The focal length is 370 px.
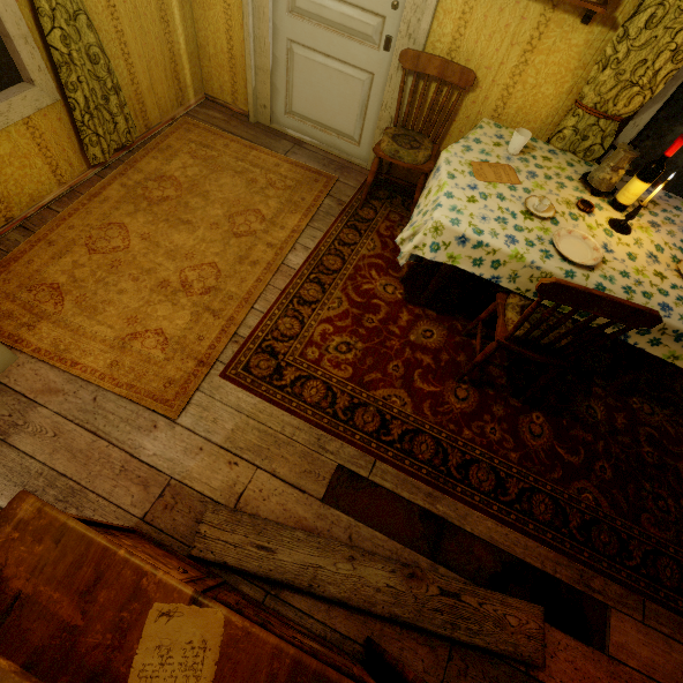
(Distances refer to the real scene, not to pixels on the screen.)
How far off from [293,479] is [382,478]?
0.53 m

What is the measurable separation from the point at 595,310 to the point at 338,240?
1974 millimetres

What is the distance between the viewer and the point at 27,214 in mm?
2726

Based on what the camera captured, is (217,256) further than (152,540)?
Yes

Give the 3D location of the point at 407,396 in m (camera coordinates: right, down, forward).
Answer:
(0.45, 0.37, 2.48)

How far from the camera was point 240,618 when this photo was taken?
1005 millimetres

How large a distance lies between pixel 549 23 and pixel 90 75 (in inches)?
122

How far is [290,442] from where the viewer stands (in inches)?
87.1

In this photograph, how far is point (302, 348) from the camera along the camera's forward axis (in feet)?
8.33

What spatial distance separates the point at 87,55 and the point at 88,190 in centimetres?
91

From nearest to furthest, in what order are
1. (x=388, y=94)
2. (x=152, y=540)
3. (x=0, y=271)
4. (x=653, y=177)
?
1. (x=152, y=540)
2. (x=653, y=177)
3. (x=0, y=271)
4. (x=388, y=94)

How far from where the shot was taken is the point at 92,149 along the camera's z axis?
286 cm

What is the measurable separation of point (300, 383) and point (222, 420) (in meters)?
0.53

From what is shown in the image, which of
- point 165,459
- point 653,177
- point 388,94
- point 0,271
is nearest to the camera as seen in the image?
point 165,459

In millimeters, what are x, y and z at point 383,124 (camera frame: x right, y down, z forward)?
(373, -1920, 3290)

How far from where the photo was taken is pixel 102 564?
1014 millimetres

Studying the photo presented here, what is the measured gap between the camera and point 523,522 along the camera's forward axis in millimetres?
2175

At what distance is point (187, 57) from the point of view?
3433 millimetres

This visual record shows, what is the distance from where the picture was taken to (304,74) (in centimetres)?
331

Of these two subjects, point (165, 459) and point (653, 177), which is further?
point (653, 177)

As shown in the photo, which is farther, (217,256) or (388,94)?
(388,94)

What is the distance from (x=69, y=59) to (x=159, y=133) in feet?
3.49

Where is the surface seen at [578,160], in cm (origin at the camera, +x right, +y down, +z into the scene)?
(171, -130, 268)
